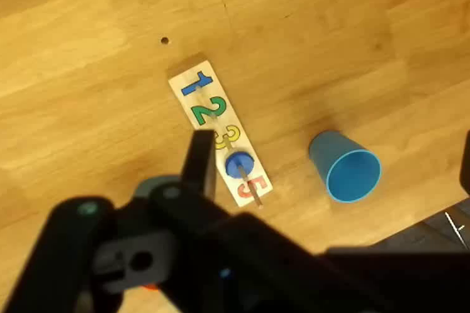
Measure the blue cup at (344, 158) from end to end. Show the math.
Real span ~ 9.6 cm
Opposite edges: (330, 131), (364, 196)
Span in pixels = sqrt((364 - 330)**2 + (196 - 131)**2) = 73 px
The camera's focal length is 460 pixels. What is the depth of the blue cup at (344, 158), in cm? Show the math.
Depth = focal length * real span / span in pixels = 460 * 9.6 / 73 = 60.5 cm
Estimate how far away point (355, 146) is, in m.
0.574
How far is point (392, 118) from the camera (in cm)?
66.1
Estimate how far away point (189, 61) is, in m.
0.547
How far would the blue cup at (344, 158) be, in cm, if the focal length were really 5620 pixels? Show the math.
Depth = focal length * real span / span in pixels = 5620 * 9.6 / 73 = 739.1 cm
